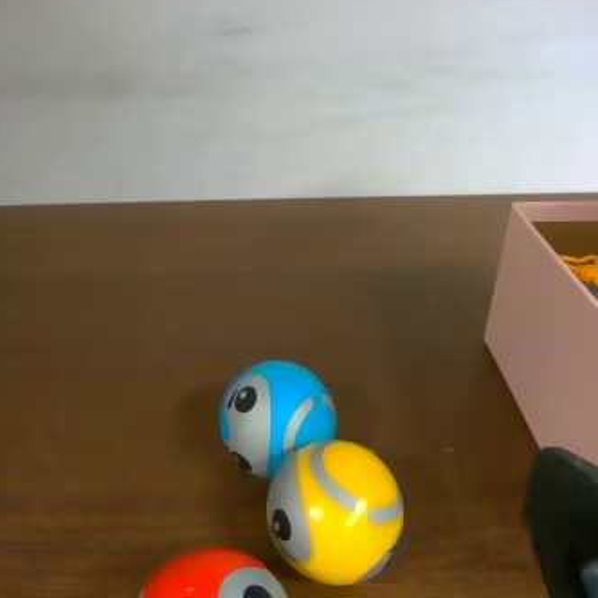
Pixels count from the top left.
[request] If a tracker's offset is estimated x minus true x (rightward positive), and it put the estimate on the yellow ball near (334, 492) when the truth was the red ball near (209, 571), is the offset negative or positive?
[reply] Positive
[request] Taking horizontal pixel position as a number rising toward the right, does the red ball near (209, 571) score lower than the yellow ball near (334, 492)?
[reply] Yes
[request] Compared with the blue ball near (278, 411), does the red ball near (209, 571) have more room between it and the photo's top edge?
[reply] Yes
